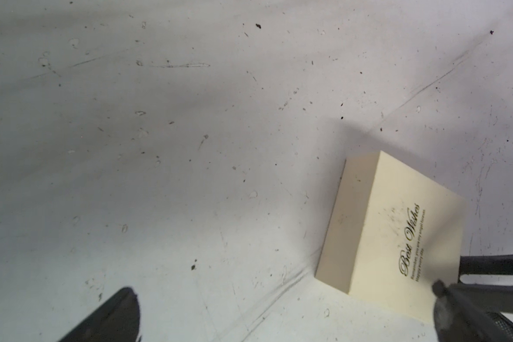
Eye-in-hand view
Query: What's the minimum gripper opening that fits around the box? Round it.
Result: 9 cm
